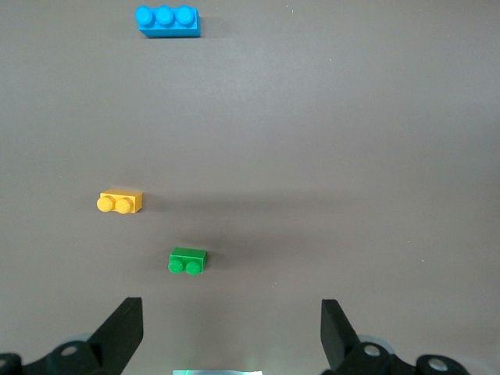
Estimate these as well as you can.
Now determine: the green two-stud brick at (187, 261) or the blue three-stud brick at (168, 20), which is farther from the camera? Use a full sentence.
Comparing how far the green two-stud brick at (187, 261) and the blue three-stud brick at (168, 20) are from the camera, the farther is the green two-stud brick.
The green two-stud brick at (187, 261) width? (Unit: m) Use a full sentence.
Side to side, the width of the green two-stud brick at (187, 261) is about 0.047 m.
The yellow block — depth? (Unit: m) Answer in a sentence.
The distance between the camera and the yellow block comes out to 0.527 m.
